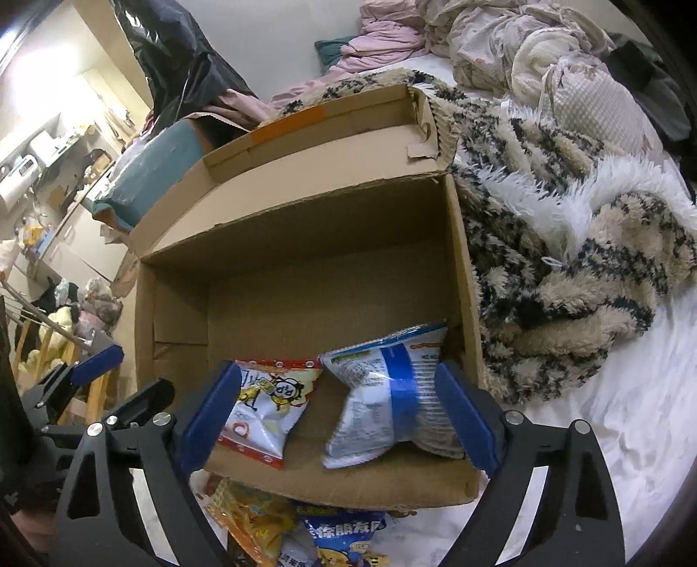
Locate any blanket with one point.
x=566, y=262
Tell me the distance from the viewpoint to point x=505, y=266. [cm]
19.4 centimeters.
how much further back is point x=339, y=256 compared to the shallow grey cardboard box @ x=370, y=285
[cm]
I don't see any shallow grey cardboard box in this image.
